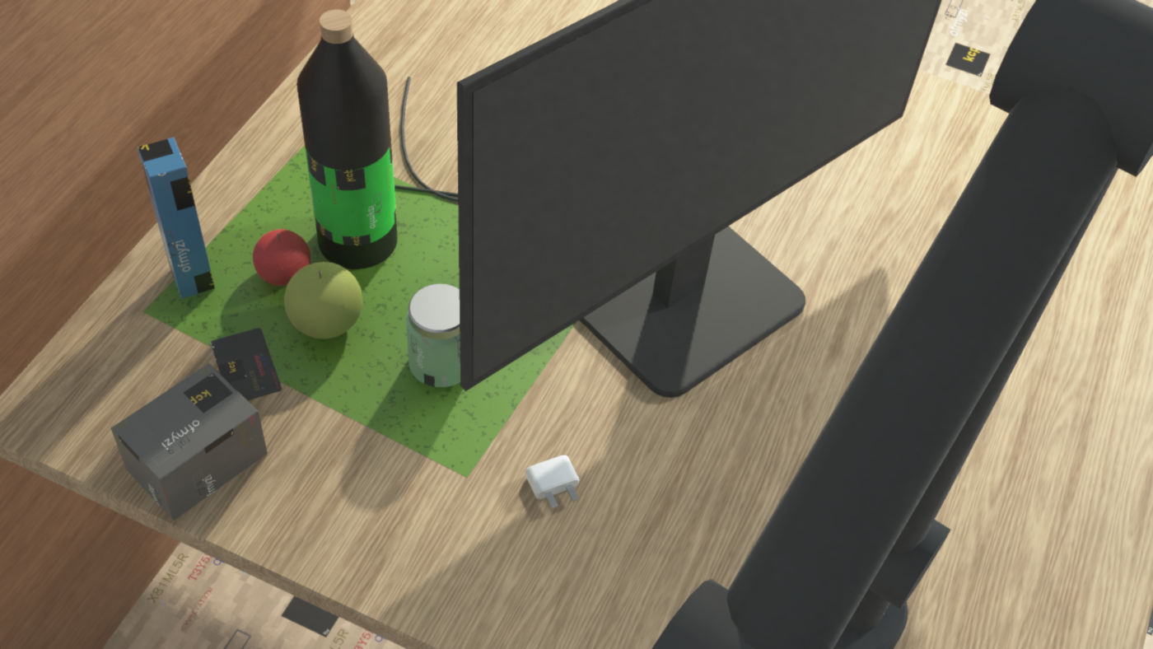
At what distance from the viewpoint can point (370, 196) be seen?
4.676 ft

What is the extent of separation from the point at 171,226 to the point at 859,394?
0.88 m

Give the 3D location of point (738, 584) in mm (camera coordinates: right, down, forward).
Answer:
(84, 135, 715)

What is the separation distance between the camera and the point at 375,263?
1.51 m

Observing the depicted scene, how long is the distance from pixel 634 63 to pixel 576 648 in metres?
0.53

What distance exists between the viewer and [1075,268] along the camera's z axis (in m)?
1.57

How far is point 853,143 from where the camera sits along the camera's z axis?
1507mm

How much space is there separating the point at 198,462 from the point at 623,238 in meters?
0.45

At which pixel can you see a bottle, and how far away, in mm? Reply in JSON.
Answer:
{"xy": [348, 147], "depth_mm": 1361}

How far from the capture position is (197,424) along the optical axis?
1286 millimetres

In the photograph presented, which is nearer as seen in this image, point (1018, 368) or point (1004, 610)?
point (1004, 610)

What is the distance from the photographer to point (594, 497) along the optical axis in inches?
53.16

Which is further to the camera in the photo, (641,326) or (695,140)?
(641,326)

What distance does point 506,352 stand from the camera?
1.29 metres

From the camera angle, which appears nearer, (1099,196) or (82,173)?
(1099,196)

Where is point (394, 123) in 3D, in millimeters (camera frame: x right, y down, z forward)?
(-219, -241, 1649)

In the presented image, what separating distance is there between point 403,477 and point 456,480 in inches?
2.04

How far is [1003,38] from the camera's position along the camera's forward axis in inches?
127.36
